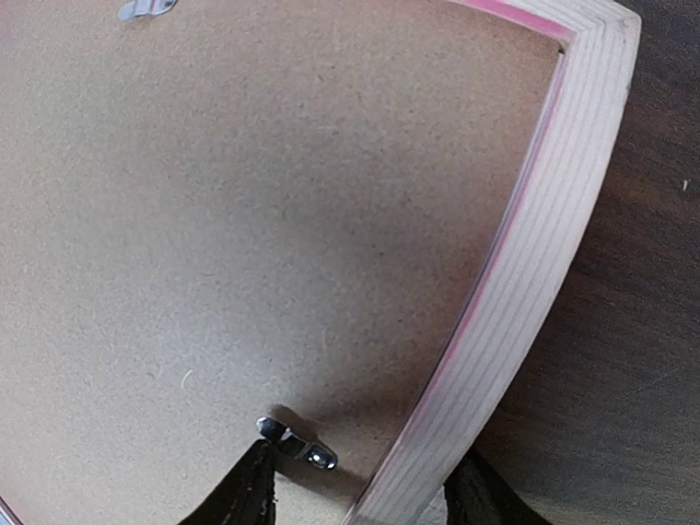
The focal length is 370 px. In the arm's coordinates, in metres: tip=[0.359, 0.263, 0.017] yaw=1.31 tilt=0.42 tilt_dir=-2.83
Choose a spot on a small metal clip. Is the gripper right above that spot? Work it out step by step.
Small metal clip: pixel (295, 447)
Going straight down, the gripper lands at: (361, 458)
Error right in the picture ≈ -0.018 m
Error up in the picture ≈ 0.004 m
Picture right, in the arm's axes = (cos(yaw), sin(yaw)) = (cos(1.31), sin(1.31)) = (0.258, 0.966)
Picture up, in the arm's axes = (-sin(yaw), cos(yaw)) = (-0.966, 0.258)
Move = error right · picture right + error up · picture up = -0.018 · (0.258, 0.966) + 0.004 · (-0.966, 0.258) = (-0.009, -0.016) m
Goal = tip + move = (0.359, 0.263) + (-0.009, -0.016) = (0.350, 0.247) m
Length of the move = √((-0.009)² + (-0.016)²) = 0.018 m
Lined up (within 0.02 m)? 0.018 < 0.02, so yes
